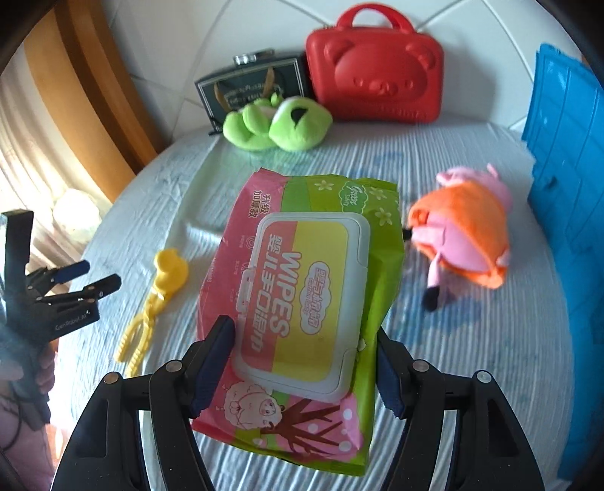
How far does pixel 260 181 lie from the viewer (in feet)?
0.472

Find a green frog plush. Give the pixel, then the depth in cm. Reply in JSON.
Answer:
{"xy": [276, 123], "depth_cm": 35.3}

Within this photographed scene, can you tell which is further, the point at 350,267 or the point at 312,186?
the point at 312,186

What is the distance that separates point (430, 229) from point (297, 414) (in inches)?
8.93

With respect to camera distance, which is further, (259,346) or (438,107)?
(438,107)

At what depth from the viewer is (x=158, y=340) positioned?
0.254 metres

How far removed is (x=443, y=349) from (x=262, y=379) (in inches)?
8.22

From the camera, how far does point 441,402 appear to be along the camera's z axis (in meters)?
0.053

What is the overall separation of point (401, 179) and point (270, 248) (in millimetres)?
317

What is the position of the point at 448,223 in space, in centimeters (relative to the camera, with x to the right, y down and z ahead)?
(15.8, -3.5, 20.7)

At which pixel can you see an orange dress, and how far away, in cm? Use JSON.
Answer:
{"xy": [464, 227], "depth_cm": 19.2}

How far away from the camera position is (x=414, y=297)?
0.797ft

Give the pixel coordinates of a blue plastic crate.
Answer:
[570,189]

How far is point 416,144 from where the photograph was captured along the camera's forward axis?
15.31 inches

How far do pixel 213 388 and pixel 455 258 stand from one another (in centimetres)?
24.7

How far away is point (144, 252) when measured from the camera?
359 mm

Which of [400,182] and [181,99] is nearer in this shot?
[400,182]

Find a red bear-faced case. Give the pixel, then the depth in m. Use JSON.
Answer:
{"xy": [374, 76], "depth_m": 0.321}

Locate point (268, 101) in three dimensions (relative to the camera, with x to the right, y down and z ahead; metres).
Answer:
(-0.060, -0.321, 0.400)

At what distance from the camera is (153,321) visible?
0.827 ft

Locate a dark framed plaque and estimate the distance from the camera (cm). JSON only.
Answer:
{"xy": [249, 93], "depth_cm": 42.4}

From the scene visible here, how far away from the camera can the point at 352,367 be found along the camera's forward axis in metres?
0.090

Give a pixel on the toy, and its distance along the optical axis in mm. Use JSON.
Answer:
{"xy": [166, 280], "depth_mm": 258}
